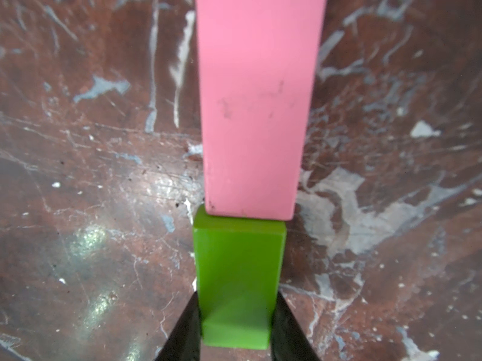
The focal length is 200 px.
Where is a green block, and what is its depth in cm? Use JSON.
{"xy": [237, 267], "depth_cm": 7.1}
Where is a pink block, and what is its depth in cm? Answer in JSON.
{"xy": [256, 109], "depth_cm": 5.4}
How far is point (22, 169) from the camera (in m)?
0.086
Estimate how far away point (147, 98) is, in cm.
7.0
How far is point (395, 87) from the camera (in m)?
0.062
